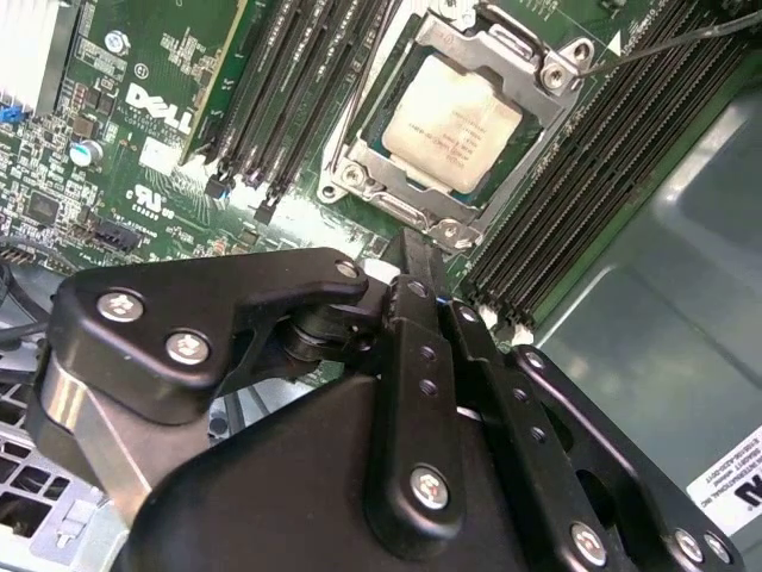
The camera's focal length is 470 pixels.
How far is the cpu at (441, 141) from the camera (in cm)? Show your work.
Actual size ≈ 4.4 cm
Endpoints: (419, 177), (482, 75)
Size in pixels = √((482 - 419)² + (177 - 75)²) = 120 px
Distance from the camera = focal length × actual size / size in pixels = 470 × 4.4 / 120 = 17.2 cm
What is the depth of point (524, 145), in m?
0.188
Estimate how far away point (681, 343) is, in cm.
15.8
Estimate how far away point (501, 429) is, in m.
0.085
